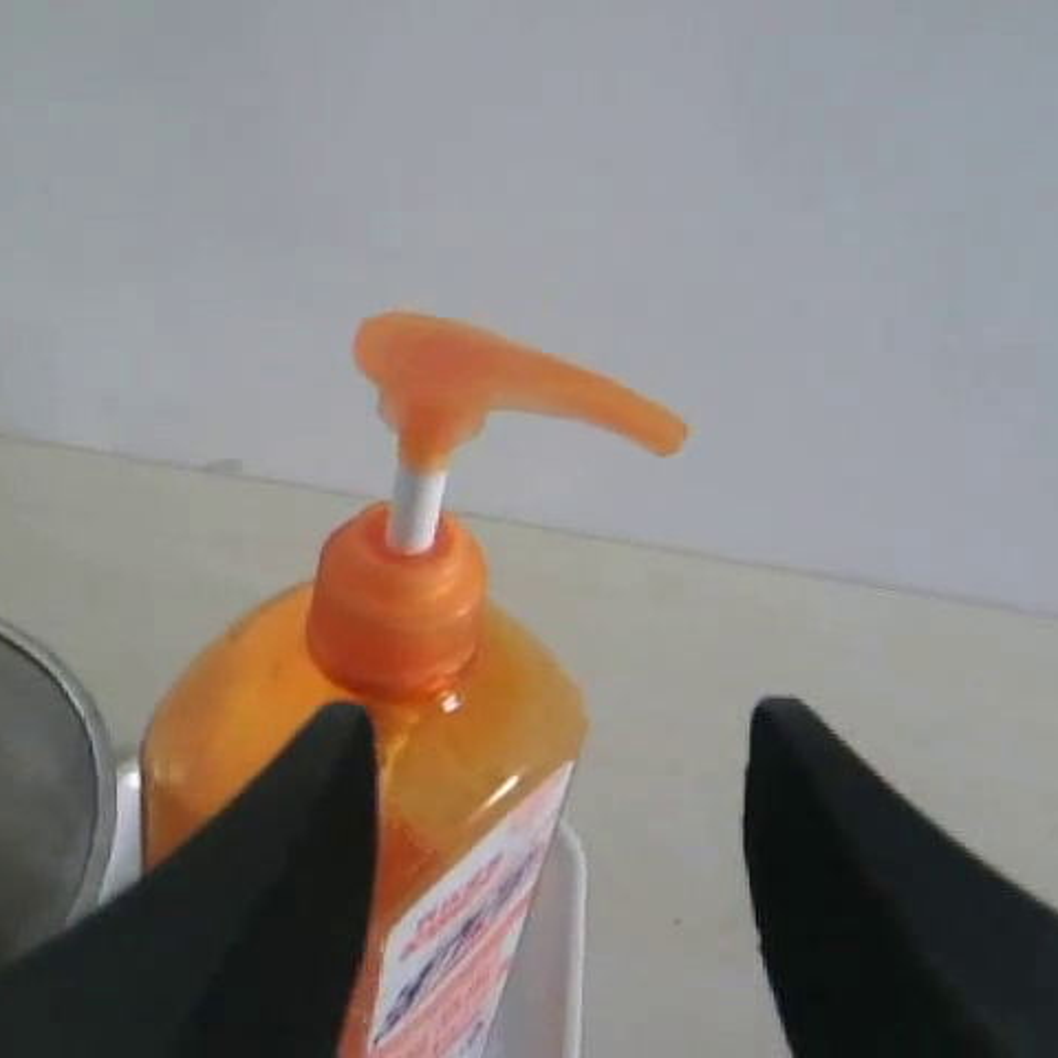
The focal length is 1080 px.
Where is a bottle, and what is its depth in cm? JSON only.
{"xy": [393, 629], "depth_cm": 21.5}
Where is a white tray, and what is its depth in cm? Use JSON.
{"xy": [541, 1012], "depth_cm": 40.3}
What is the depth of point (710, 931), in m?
0.446
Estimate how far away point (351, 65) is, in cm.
49.2
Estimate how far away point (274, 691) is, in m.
0.228
